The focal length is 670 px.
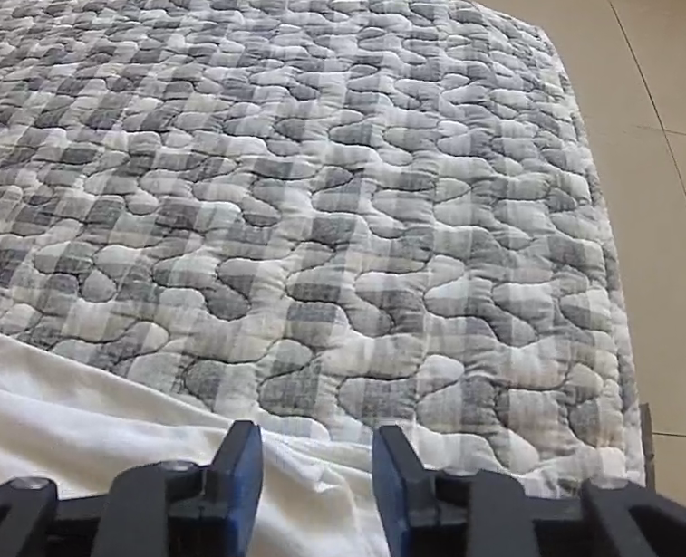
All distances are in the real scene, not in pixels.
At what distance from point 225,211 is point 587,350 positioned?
14.8 centimetres

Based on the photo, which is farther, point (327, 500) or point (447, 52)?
point (447, 52)

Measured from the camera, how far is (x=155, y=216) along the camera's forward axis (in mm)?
264

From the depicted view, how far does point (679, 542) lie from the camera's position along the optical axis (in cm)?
7.1

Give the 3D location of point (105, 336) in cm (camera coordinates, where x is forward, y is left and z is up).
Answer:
(22.2, 8.1, -2.0)

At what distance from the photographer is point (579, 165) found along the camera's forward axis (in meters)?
0.297

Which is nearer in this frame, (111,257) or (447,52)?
(111,257)

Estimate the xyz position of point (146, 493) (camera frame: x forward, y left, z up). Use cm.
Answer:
(8.8, 2.7, -3.0)

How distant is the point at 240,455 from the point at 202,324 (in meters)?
0.117

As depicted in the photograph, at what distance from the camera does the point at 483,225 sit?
0.870 feet

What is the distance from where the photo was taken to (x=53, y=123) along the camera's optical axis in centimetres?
31.2

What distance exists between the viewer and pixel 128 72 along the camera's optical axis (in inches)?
13.63

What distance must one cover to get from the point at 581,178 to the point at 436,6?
0.178m

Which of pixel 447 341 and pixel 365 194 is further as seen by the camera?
pixel 365 194

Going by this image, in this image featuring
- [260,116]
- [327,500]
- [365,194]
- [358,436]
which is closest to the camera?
[327,500]

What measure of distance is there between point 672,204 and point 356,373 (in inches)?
34.10

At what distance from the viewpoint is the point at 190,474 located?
9.8 cm

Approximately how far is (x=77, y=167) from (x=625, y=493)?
0.884ft

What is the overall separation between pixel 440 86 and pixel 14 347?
0.246 m

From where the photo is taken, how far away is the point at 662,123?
3.511 ft

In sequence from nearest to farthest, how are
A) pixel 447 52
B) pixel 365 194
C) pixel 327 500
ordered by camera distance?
1. pixel 327 500
2. pixel 365 194
3. pixel 447 52

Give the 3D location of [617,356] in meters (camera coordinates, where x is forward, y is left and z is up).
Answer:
(0.223, -0.097, -0.027)

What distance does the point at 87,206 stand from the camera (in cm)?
26.8
